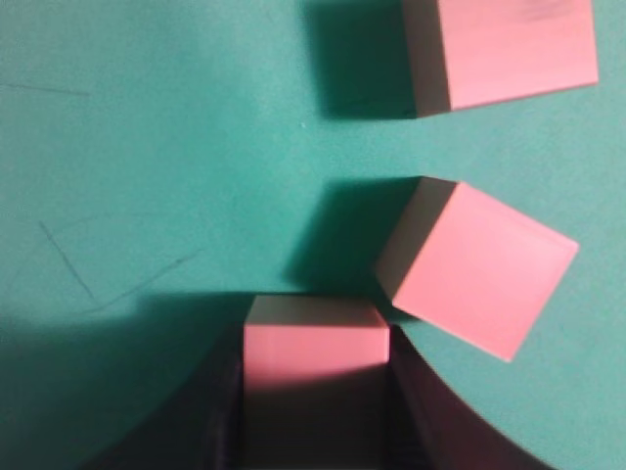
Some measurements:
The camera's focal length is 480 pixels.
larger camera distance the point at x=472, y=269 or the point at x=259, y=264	The point at x=259, y=264
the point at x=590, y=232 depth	134 mm
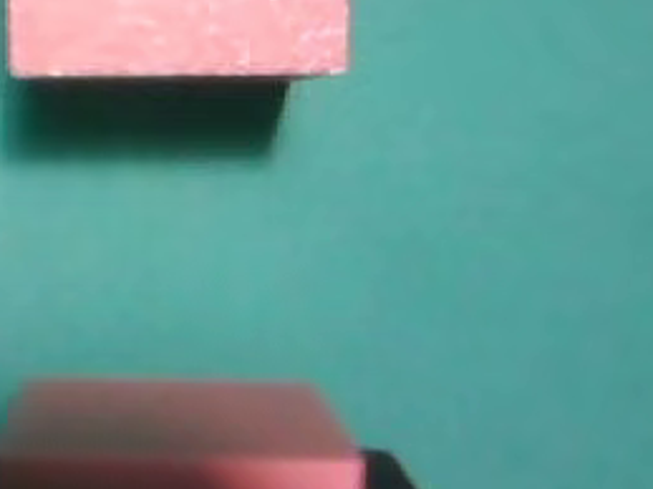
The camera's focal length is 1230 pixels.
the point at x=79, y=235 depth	138 mm
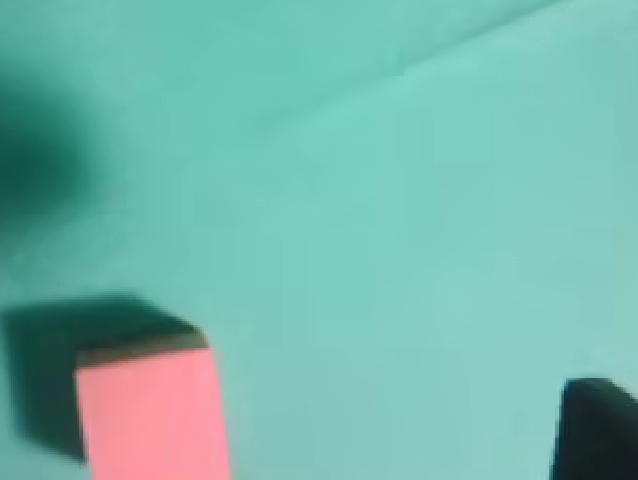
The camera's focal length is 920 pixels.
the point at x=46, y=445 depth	229 mm
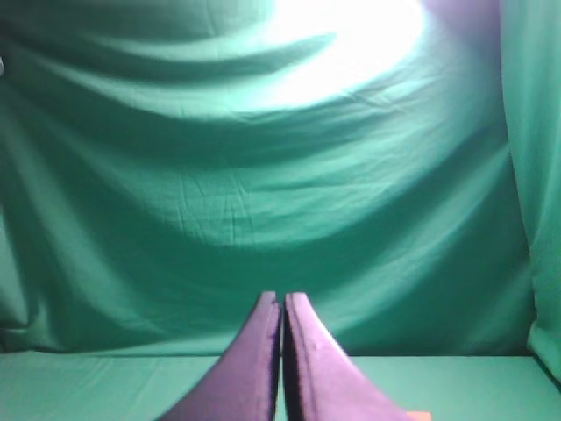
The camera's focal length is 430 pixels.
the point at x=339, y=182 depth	640 mm
